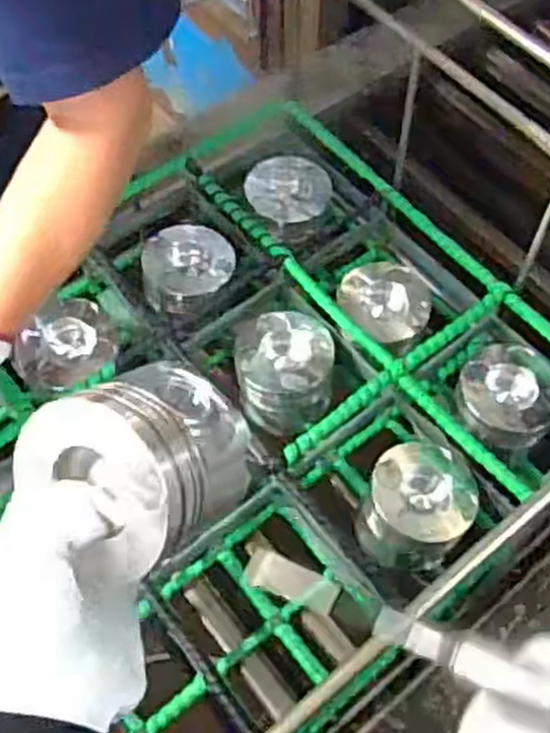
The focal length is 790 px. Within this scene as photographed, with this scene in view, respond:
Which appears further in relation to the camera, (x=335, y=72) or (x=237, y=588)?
(x=335, y=72)

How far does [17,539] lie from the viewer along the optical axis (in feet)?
1.16

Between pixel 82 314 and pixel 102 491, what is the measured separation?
0.36 meters

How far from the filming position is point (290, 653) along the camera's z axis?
25.35 inches

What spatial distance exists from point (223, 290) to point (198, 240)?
5.4 cm

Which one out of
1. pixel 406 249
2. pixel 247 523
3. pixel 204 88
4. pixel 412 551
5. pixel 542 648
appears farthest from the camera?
pixel 204 88

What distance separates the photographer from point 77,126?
57.6 centimetres

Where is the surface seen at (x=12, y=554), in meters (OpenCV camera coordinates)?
(-0.114, 0.082, 0.352)

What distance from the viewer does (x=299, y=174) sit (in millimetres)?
805

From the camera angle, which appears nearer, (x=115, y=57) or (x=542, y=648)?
(x=542, y=648)

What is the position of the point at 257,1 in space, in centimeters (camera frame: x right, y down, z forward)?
(-2.3, -47.3, 100.8)

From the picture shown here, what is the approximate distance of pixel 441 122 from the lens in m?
0.88

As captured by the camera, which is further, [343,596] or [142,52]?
[343,596]

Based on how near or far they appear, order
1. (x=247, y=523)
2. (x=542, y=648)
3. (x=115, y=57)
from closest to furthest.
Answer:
(x=542, y=648) < (x=115, y=57) < (x=247, y=523)

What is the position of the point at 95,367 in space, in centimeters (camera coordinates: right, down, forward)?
(-15.8, 0.0, 70.7)

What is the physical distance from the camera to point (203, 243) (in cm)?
75.5

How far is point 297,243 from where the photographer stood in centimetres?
80.3

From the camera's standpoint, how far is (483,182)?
87.2 centimetres

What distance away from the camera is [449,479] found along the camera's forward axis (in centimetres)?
64.5

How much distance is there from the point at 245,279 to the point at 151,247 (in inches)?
3.66

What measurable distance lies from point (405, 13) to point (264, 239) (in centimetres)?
43.9

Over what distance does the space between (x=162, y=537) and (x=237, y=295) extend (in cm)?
43.9

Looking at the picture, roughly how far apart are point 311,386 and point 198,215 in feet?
0.83
